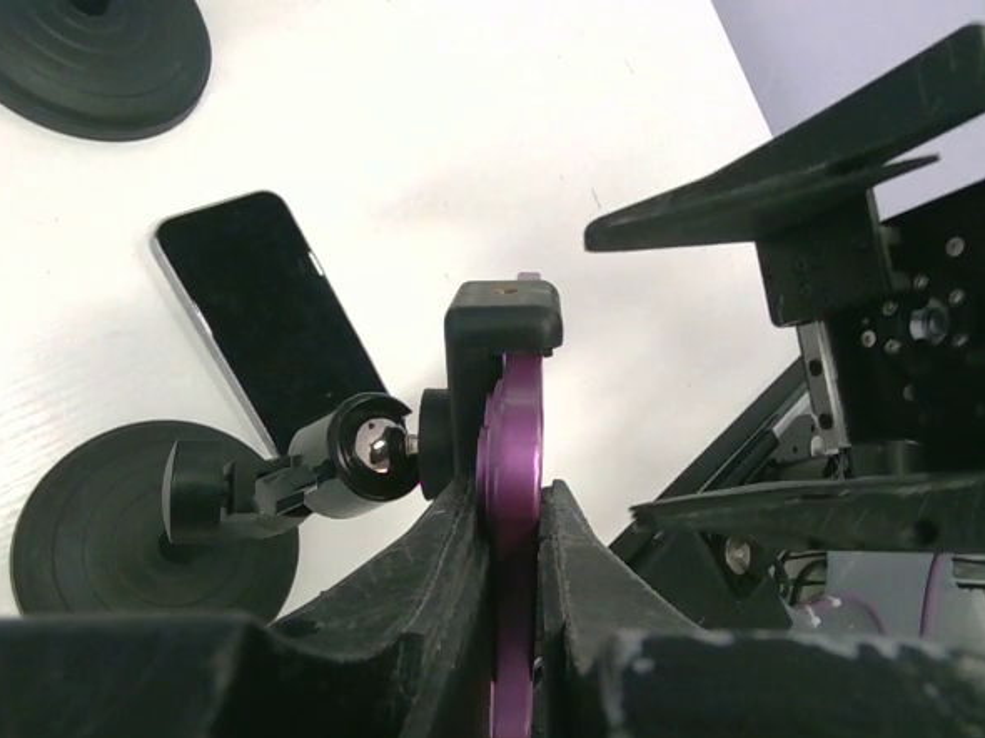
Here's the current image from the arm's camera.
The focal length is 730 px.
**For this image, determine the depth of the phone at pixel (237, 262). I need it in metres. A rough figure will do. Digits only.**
0.36

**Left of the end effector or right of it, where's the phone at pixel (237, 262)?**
left

